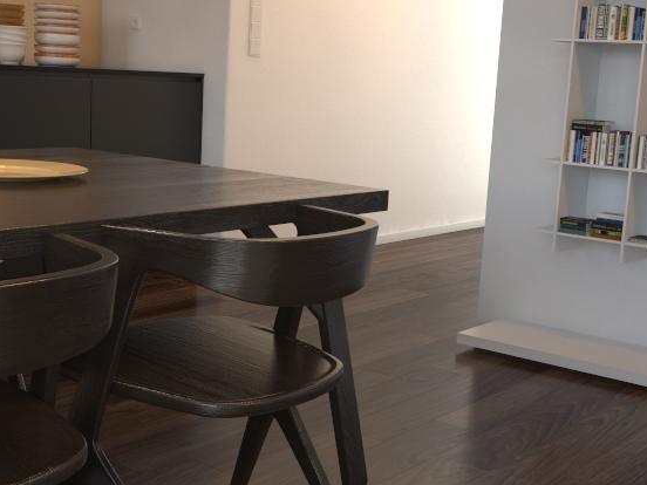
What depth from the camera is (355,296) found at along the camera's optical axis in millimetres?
4367

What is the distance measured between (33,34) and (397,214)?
86.9 inches

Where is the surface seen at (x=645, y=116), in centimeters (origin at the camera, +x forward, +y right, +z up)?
(331, 103, 40)

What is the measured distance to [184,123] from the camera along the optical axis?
4652mm

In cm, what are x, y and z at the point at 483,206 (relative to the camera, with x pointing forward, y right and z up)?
(665, 103, 23)

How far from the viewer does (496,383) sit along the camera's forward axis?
127 inches

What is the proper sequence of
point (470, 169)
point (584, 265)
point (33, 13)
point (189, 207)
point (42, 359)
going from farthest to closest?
point (470, 169) > point (33, 13) > point (584, 265) > point (189, 207) > point (42, 359)

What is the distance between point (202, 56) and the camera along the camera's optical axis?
470 cm

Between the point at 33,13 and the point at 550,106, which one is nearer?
the point at 550,106

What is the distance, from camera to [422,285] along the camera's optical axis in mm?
4690

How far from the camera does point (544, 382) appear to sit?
10.7 ft

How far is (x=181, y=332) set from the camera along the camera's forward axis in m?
2.05

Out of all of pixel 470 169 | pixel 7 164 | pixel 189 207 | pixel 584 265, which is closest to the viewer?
pixel 189 207

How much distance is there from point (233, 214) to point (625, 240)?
1.82 meters

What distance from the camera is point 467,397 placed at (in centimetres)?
307

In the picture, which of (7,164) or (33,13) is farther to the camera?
(33,13)

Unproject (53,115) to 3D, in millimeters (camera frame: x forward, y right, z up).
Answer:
(4082, -1058, 497)

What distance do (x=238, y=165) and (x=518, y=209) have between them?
4.86 feet

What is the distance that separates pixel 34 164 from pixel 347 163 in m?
3.19

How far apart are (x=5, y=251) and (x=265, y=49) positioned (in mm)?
3385

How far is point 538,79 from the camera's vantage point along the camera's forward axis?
3701mm

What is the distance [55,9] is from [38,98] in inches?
27.5

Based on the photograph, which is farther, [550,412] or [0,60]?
[0,60]
